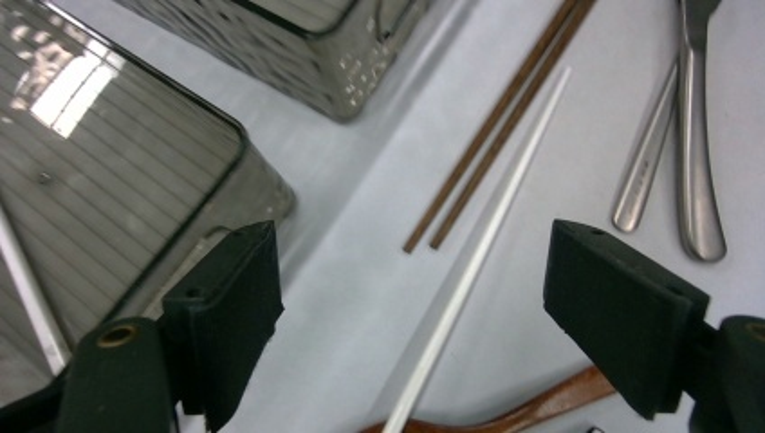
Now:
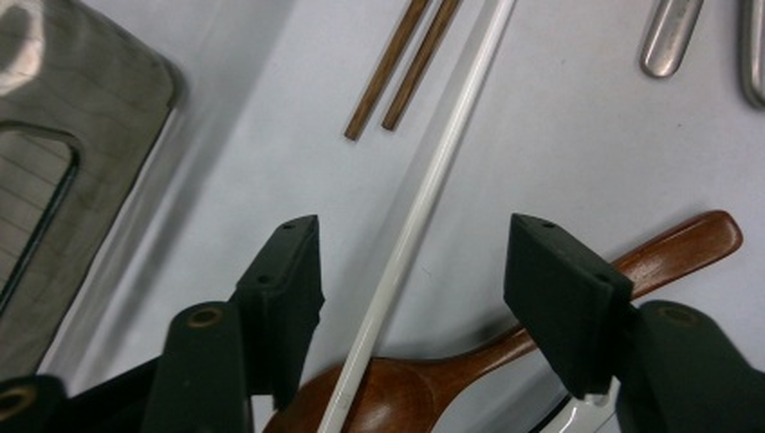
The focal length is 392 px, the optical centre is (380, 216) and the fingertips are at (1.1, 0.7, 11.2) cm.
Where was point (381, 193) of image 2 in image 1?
[425, 293]
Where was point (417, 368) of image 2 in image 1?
[442, 432]
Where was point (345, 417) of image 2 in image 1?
out of view
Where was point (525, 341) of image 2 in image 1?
[525, 420]
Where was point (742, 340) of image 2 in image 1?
out of view
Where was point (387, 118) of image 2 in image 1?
[433, 240]
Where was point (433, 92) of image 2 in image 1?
[467, 226]
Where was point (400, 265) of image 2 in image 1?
[435, 349]
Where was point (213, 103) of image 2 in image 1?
[313, 217]
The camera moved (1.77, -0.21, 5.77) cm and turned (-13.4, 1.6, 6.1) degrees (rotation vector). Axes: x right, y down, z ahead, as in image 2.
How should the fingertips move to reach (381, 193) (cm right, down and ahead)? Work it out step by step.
Same point in image 1: (425, 293)
Lens distortion: small
With the camera's turn undone = (425, 293) rotated by (13.4, -1.6, -6.1) degrees = (416, 196)
Parallax in x = 416 - 381 = 35 px
Pixels from centre = 416 - 380 = 36 px
Depth = (focal length * move right - pixels from centre * move ahead) / parallax = (392 * 1.77 - 36 * 5.77) / 35 = (693.84 - 207.72) / 35 = 486.12 / 35 = 13.9 cm
Right of the camera = (x - centre x) * depth / focal length = (381 - 380) * 13.9 / 392 = 0.0 cm
Down from the camera = (y - centre y) * depth / focal length = (193 - 216) * 13.9 / 392 = -0.8 cm
Offset = (right, down, depth) - fingertips = (0.0, -0.8, 13.9) - (1.1, 0.7, 11.2) = (-1.1, -1.5, 2.7) cm
Is that point where the fingertips would close? no
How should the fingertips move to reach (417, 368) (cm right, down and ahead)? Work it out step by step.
Same point in image 1: (442, 432)
Lens distortion: small
With the camera's turn undone = (442, 432) rotated by (13.4, -1.6, -6.1) degrees = (442, 318)
Parallax in y = 318 - 368 = -50 px
Pixels from centre = 318 - 216 = 102 px
Depth = (focal length * move down - pixels from centre * move ahead) / parallax = (392 * (-0.21) - 102 * 5.77) / (-50) = (-82.32 - 588.54) / (-50) = -670.86 / (-50) = 13.4 cm
Right of the camera = (x - centre x) * depth / focal length = (417 - 380) * 13.4 / 392 = 1.3 cm
Down from the camera = (y - centre y) * depth / focal length = (368 - 216) * 13.4 / 392 = 5.2 cm
Offset = (right, down, depth) - fingertips = (1.3, 5.2, 13.4) - (1.1, 0.7, 11.2) = (0.2, 4.5, 2.2) cm
Is that point where the fingertips would close? no
